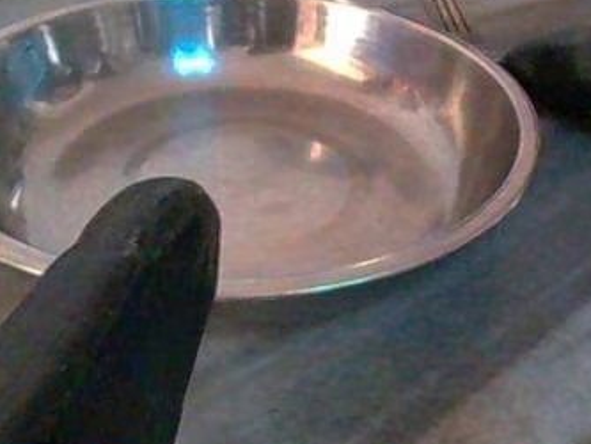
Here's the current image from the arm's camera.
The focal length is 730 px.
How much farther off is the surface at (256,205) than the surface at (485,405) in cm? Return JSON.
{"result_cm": 5.5}
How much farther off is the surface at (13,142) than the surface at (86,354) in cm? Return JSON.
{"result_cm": 13.5}
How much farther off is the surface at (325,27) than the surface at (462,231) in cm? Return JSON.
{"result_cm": 9.8}
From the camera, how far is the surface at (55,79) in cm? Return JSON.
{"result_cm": 22.3}
